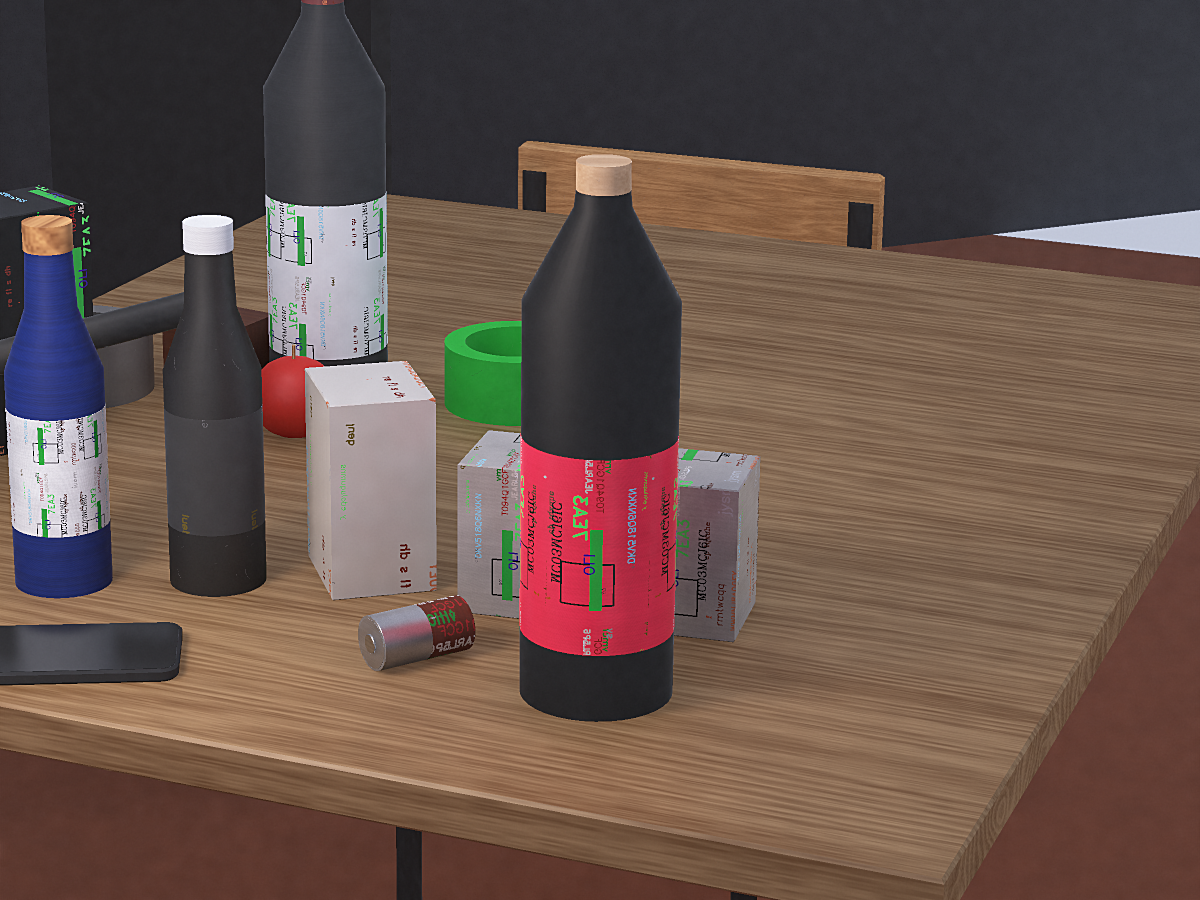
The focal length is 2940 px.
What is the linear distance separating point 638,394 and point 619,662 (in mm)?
156

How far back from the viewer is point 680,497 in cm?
173.6

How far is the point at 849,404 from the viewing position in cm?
219.4

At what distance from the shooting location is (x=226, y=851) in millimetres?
3518

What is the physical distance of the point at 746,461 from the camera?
1.775m

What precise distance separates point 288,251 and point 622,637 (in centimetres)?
60.2

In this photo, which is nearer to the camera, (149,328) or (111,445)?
(149,328)

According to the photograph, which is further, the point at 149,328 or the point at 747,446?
the point at 747,446

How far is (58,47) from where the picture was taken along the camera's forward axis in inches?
140.34

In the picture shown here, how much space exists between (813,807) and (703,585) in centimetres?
23.5

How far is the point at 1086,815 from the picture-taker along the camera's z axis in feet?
11.954

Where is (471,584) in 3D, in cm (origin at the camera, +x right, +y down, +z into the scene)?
(-7.8, 8.2, 178.8)

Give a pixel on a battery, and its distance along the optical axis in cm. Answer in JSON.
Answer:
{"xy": [416, 633], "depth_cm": 170.4}

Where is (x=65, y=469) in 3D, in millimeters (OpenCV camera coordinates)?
(-324, 12, 1783)

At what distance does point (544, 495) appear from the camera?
1616 millimetres

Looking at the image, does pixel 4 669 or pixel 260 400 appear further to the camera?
pixel 260 400

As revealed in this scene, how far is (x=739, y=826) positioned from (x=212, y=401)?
453 millimetres

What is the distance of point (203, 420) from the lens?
1777 millimetres
